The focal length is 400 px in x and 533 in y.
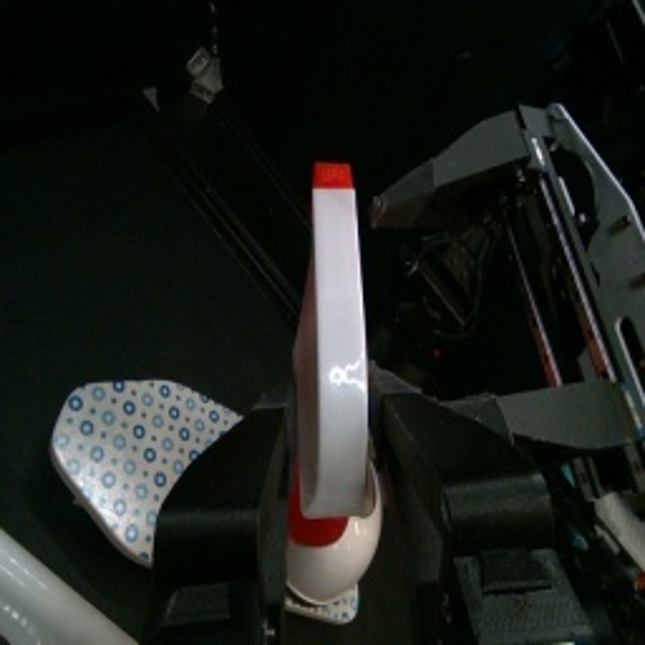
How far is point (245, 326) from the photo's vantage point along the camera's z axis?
0.461 m

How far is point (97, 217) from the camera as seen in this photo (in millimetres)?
385

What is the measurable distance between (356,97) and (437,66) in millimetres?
118

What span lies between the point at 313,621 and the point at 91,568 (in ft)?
0.630

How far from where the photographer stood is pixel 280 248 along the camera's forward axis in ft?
1.888

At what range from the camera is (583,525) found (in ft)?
2.501

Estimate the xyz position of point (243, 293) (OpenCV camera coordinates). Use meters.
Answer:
(-0.097, -0.029, 0.481)

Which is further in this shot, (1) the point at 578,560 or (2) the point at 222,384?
(1) the point at 578,560

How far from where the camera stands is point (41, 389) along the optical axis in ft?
0.953

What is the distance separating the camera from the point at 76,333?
325mm

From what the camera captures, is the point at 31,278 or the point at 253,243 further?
the point at 253,243

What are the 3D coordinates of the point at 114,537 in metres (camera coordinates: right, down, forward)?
(-0.137, 0.105, 0.258)

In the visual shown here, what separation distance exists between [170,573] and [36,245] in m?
0.351

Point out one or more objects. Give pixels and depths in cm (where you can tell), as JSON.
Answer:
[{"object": "bottle", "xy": [333, 356]}, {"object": "dotted cloth", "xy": [127, 442], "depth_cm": 28.5}]

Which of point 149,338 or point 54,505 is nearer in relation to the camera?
point 54,505

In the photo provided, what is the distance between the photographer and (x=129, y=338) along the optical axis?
35.6 cm

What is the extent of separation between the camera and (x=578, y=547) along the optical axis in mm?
716

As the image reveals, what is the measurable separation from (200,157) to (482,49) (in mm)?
390
